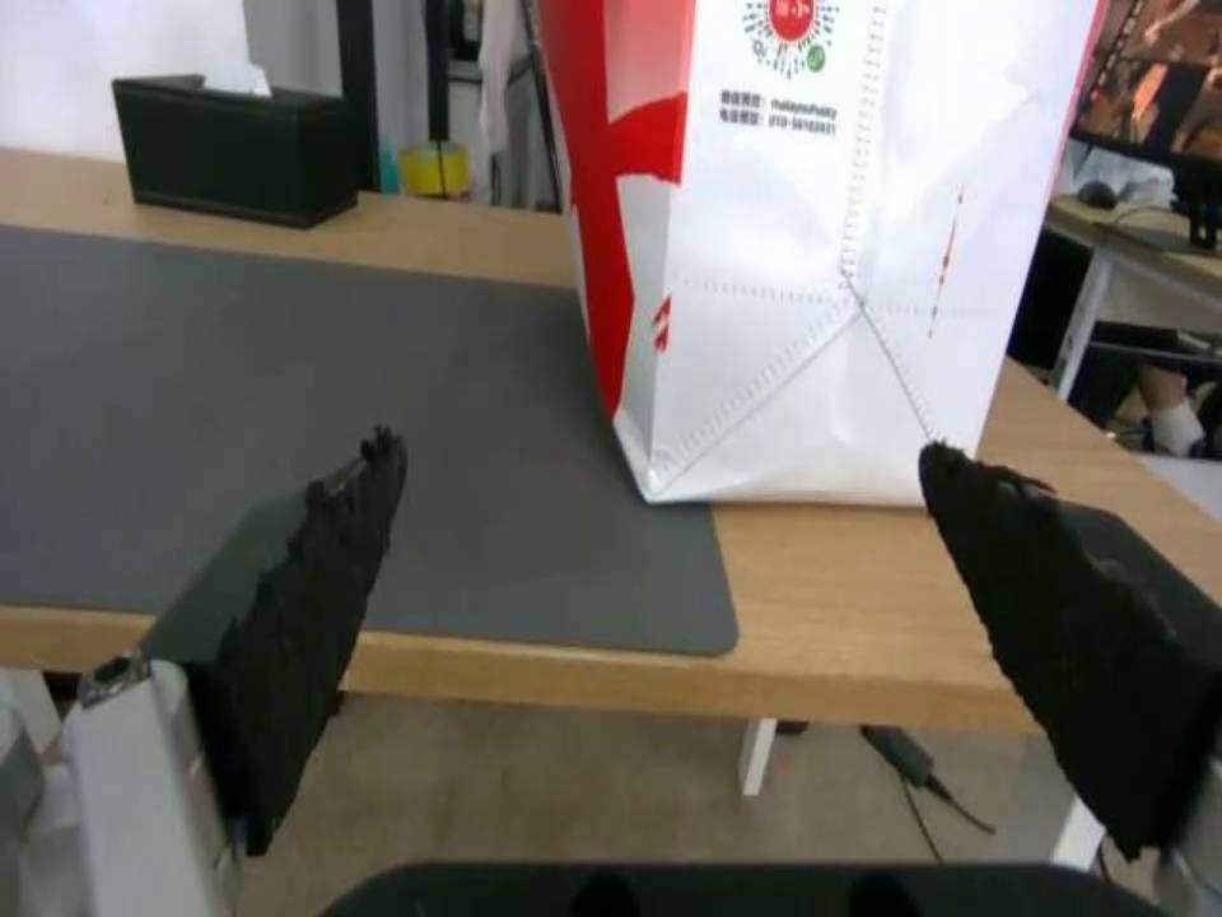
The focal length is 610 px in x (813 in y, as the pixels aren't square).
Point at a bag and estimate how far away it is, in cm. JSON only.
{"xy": [815, 255], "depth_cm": 28.9}
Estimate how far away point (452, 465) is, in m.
0.33
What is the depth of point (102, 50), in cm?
72.4
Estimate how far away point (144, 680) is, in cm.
6.3
